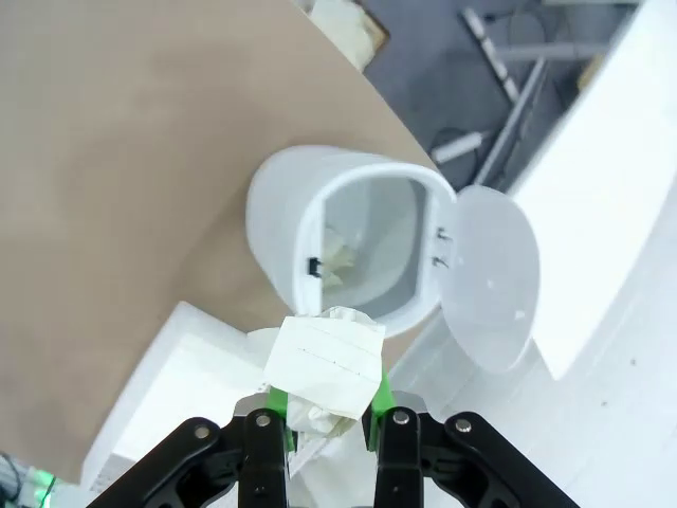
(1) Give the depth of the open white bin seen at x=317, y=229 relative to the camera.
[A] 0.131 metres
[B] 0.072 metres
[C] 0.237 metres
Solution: C
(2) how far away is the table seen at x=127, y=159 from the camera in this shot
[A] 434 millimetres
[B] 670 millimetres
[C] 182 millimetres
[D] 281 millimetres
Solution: D
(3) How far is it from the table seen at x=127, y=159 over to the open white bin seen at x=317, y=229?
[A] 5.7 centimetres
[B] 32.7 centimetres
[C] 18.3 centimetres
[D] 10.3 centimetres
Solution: C
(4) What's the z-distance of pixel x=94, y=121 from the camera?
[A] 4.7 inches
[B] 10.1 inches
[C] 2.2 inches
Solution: B
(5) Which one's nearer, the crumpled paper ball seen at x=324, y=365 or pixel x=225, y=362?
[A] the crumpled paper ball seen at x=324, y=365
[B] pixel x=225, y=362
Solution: A
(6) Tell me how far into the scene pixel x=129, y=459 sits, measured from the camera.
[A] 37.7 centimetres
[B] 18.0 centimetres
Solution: A
